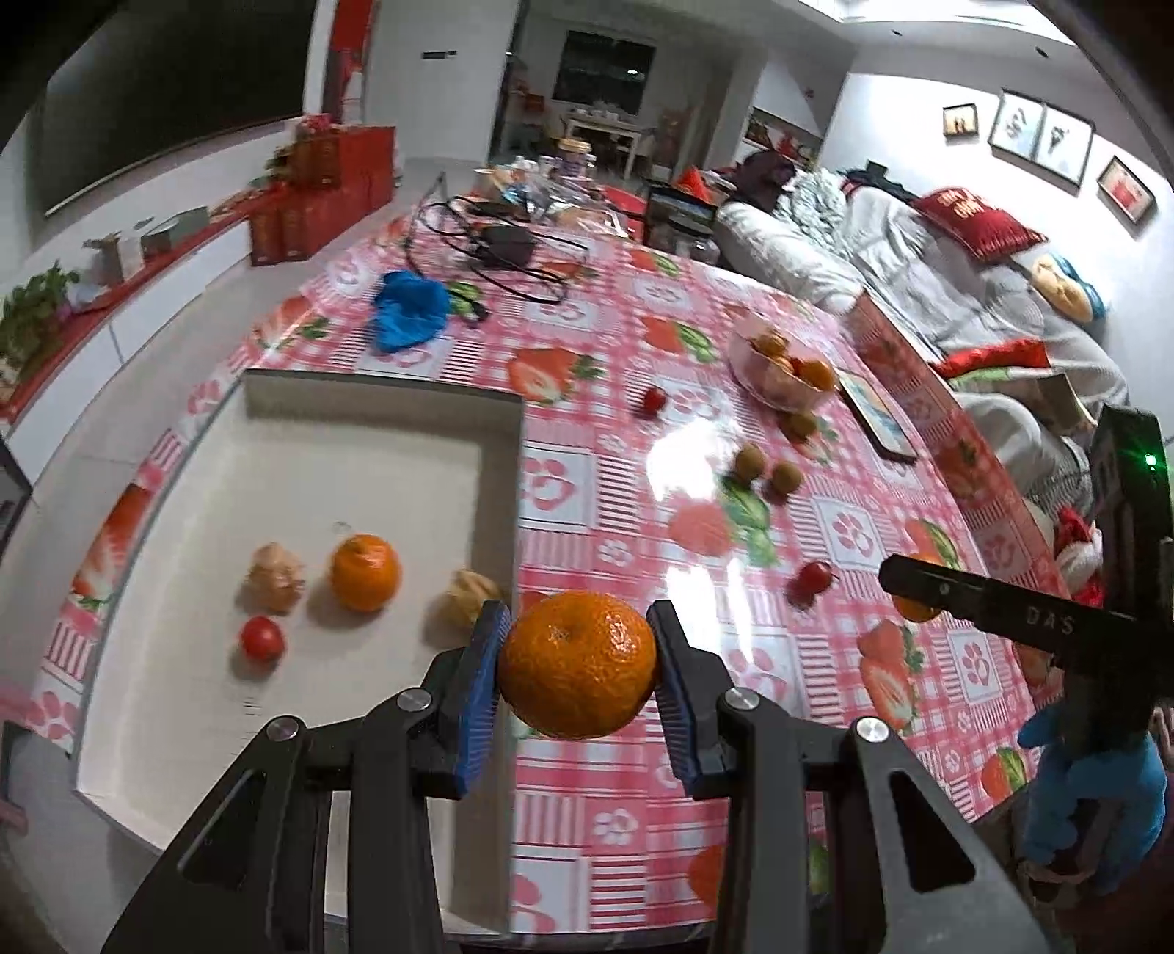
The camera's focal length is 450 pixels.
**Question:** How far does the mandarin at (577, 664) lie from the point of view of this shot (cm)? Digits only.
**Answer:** 9.0

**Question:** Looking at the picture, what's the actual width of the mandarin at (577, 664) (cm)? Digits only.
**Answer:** 3.6

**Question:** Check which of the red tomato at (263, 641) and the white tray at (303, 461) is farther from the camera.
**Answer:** white tray

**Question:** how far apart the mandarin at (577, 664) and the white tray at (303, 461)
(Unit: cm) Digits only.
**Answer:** 24.1

